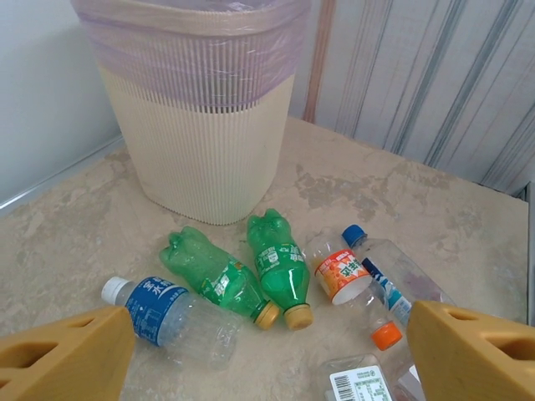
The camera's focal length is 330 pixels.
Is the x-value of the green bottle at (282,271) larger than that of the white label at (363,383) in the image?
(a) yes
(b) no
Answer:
(b)
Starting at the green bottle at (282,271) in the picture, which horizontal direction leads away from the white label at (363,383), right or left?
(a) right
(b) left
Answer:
(b)
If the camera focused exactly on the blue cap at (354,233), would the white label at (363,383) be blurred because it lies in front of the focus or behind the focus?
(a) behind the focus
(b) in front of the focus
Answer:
(b)
